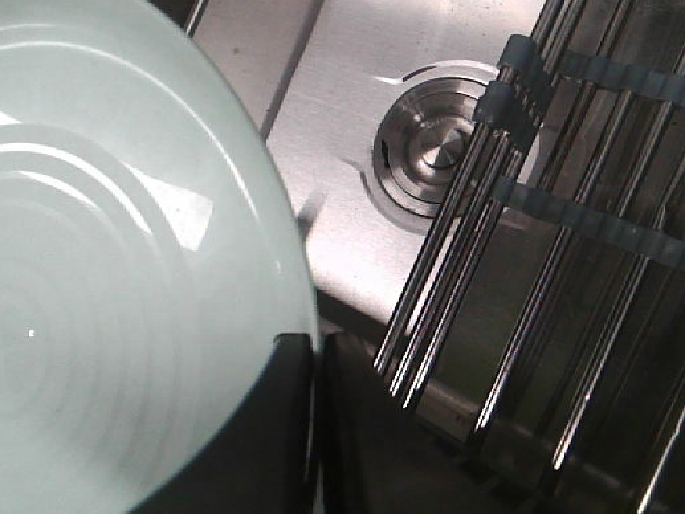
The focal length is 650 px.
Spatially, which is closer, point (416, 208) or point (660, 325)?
point (660, 325)

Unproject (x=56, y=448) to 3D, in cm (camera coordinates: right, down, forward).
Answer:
(-6.4, 4.3, 14.9)

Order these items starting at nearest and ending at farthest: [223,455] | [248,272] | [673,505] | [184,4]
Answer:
[223,455] → [248,272] → [673,505] → [184,4]

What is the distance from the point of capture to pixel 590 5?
0.455 metres

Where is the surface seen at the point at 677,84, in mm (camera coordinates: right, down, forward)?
(157, -81, 309)

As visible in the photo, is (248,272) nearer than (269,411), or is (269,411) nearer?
(269,411)

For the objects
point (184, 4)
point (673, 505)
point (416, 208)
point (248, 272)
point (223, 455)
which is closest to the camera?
point (223, 455)

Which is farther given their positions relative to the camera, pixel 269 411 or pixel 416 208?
pixel 416 208

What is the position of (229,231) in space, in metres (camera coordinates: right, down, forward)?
(-0.024, -0.005, 0.137)

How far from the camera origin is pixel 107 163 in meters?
0.147

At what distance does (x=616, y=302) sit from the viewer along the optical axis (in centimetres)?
31.8

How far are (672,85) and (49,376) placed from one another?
0.963ft

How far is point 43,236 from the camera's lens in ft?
0.495

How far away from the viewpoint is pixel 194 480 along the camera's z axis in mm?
72

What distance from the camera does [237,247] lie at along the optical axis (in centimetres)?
13.6

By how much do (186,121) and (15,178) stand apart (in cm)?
4.9

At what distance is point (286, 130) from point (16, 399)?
1.393 ft

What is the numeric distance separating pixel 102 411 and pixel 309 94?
0.438 meters

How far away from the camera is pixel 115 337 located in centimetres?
14.5

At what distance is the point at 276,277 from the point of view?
13.3 centimetres

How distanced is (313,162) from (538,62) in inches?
10.77

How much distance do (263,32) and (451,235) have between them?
35.3 centimetres

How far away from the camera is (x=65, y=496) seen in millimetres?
147
